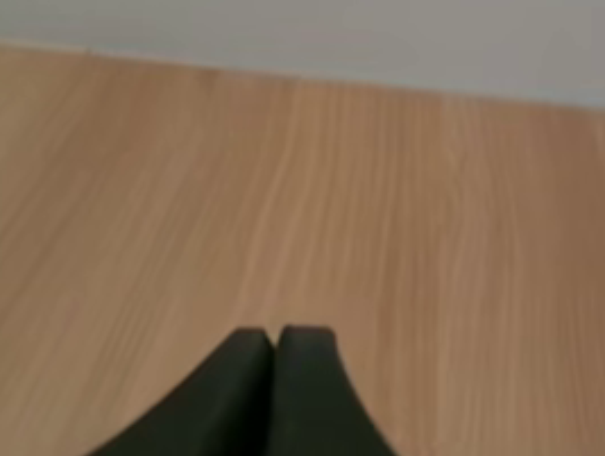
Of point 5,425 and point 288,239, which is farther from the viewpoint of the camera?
point 288,239

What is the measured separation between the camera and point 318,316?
340 mm

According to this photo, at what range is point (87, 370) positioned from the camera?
0.315m

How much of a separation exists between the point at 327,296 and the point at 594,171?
6.54 inches

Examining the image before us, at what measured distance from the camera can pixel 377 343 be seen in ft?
1.080

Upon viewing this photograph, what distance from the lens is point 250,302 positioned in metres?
0.345

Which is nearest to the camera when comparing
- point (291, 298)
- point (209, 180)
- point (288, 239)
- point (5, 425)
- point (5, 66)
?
point (5, 425)

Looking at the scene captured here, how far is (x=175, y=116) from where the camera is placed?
17.75 inches

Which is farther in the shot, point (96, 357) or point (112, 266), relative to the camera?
point (112, 266)

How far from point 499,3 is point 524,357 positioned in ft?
0.685

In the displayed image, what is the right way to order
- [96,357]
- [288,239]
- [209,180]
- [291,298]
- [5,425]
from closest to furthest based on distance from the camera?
[5,425] → [96,357] → [291,298] → [288,239] → [209,180]

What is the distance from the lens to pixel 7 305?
0.339 m

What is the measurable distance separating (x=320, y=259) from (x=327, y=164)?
2.80 inches

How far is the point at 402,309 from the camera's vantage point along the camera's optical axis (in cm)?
34.4

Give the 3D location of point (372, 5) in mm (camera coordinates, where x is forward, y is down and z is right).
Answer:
(461, -119, 38)

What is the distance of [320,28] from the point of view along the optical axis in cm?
47.4

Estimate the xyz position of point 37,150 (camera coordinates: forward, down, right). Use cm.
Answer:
(42.2, -3.7, -12.4)

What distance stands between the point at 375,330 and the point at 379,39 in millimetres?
197

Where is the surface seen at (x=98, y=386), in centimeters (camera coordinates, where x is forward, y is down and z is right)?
(31.0, 5.2, -6.8)

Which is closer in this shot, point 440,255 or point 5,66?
point 440,255

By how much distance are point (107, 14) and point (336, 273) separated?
223mm

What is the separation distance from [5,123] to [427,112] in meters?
0.214

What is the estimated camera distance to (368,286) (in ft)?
1.162
